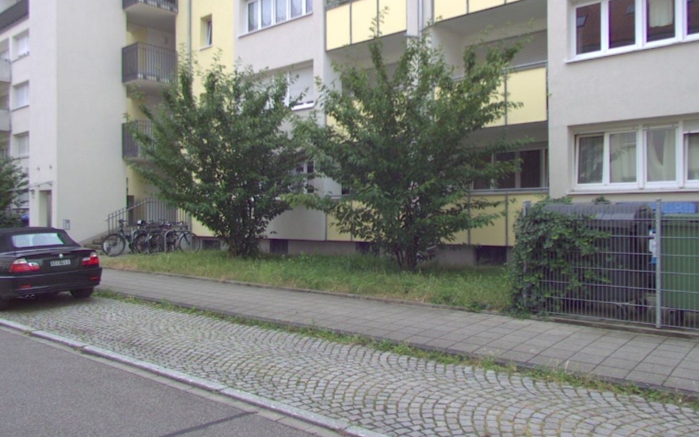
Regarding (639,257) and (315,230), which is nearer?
(639,257)

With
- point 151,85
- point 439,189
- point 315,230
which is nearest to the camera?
point 439,189

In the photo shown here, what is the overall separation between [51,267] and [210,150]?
534 centimetres

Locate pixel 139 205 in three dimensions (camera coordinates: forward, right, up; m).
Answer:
(19.46, -7.28, 0.46)

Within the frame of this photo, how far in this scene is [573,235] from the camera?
23.7 feet

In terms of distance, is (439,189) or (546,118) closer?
(439,189)

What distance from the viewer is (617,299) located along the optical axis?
279 inches

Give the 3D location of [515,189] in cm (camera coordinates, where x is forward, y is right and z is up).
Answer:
(1305, 380, 64)

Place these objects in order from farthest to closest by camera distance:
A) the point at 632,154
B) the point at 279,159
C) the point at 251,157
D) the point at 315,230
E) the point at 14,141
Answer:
1. the point at 14,141
2. the point at 315,230
3. the point at 279,159
4. the point at 251,157
5. the point at 632,154

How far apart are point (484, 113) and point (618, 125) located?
3.03 meters

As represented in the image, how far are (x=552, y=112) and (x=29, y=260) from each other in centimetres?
1063

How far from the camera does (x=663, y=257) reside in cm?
663

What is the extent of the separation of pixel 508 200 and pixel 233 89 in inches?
302

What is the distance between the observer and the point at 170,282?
1196cm

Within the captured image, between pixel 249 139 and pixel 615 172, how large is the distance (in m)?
8.13

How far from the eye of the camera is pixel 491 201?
530 inches

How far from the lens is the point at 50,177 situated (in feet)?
63.8

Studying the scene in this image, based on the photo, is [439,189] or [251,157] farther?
[251,157]

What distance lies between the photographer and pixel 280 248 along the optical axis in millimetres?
18443

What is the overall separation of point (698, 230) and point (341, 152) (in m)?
6.08

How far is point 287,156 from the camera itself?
607 inches

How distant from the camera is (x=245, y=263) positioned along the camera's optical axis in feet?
47.4

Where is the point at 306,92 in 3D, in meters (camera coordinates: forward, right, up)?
(16.02, -1.24, 3.50)
